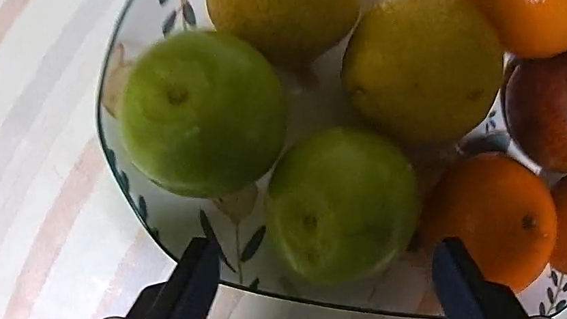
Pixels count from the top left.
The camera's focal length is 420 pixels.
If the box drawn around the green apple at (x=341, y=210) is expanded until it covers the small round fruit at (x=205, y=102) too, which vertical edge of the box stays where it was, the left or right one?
right
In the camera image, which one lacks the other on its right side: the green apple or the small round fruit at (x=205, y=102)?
the green apple
